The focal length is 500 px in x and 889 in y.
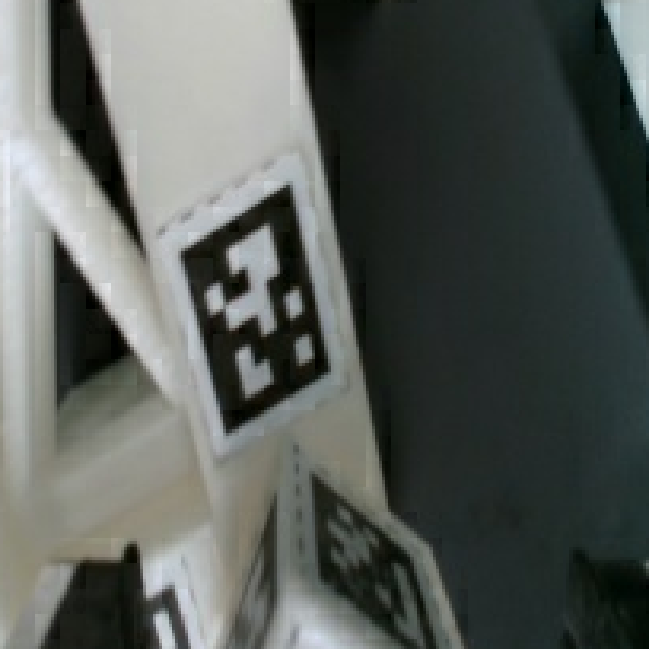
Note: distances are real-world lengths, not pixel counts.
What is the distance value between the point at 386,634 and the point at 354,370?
28 millimetres

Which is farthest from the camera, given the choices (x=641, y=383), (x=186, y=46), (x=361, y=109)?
(x=641, y=383)

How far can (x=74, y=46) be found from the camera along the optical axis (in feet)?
0.55

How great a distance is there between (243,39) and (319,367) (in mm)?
32

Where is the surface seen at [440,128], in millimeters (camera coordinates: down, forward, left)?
(-40, 182, -42)

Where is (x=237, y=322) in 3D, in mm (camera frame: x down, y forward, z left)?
(0, 82, 14)

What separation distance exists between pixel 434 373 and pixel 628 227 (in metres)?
0.08

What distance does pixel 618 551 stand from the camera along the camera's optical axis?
0.22 meters

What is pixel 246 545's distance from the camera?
0.09 m

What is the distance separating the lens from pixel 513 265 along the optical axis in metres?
0.19

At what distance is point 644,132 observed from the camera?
0.619 feet

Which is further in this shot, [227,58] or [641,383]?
[641,383]

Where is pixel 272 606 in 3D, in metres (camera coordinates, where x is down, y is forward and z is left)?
(0.020, 0.063, 0.007)

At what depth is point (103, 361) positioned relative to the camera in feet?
0.60

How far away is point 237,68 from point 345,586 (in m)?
0.05

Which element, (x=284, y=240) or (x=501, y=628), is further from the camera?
(x=501, y=628)

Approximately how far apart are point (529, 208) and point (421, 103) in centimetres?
4.7

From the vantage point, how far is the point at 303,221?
0.08 metres

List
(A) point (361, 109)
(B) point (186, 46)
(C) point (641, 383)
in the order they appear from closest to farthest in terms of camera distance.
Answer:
(B) point (186, 46)
(A) point (361, 109)
(C) point (641, 383)

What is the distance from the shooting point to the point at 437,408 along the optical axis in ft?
0.65

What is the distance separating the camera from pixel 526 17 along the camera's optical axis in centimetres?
17.9

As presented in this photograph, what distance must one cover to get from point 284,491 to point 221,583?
0.074 ft
